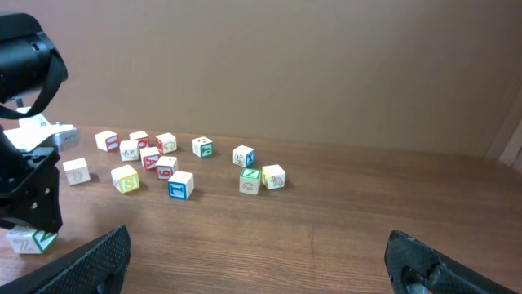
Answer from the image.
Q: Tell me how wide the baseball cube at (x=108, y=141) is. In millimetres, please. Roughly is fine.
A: 44
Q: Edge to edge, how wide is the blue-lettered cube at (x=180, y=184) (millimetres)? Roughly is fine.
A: 39
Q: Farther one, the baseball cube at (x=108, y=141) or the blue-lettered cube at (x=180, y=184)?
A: baseball cube
